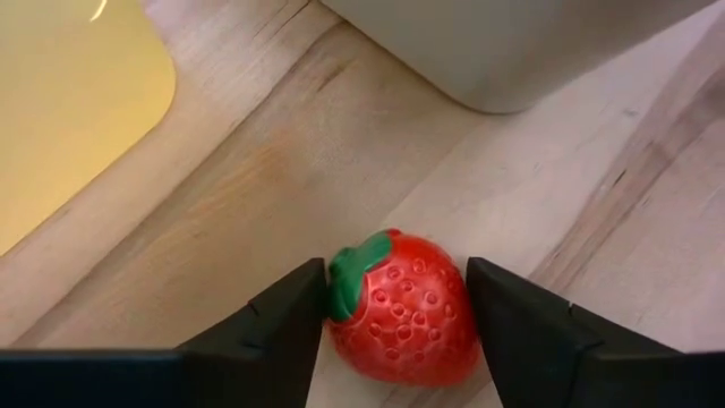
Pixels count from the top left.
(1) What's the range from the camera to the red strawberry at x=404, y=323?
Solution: 0.090 m or so.
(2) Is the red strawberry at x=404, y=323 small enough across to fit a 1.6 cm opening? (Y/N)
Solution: N
